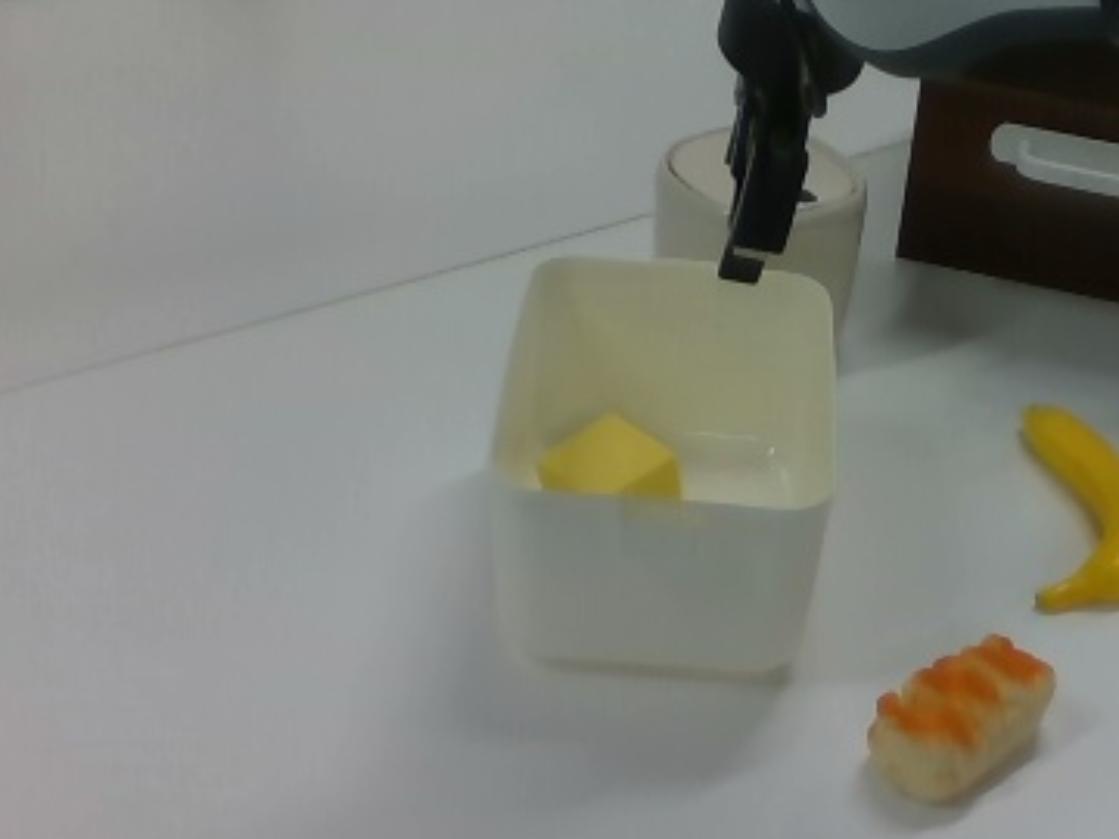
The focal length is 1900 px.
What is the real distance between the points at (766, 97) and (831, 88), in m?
0.032
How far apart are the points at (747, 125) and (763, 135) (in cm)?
2.1
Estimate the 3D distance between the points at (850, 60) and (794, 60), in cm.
2.9
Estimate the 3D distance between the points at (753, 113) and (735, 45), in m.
0.046
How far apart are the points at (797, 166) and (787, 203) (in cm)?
2.2
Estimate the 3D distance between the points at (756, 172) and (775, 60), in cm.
5.3
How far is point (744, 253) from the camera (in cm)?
95.7
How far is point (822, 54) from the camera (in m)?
0.891
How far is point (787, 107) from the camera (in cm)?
91.2
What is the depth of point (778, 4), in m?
0.883
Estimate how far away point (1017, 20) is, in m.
0.701
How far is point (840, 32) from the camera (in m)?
0.740
